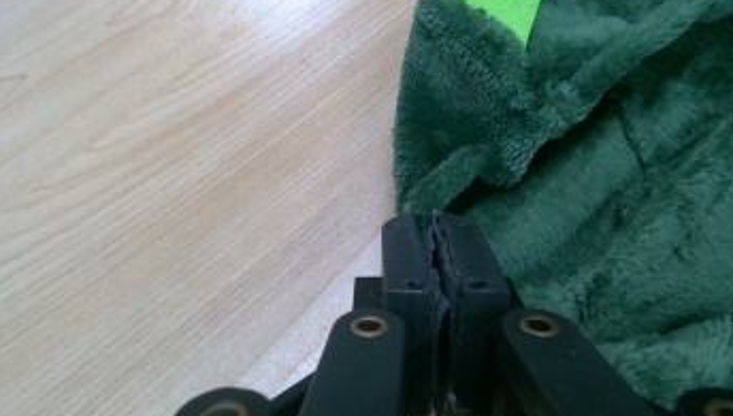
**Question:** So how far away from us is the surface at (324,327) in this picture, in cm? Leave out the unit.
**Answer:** 14.1

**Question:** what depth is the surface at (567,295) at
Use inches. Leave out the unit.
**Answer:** 4.0

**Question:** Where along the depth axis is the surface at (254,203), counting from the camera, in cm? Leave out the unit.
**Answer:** 16.0

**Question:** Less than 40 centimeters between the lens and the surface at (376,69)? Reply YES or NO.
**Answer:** YES

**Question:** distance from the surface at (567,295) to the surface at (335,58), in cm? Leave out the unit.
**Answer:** 12.9

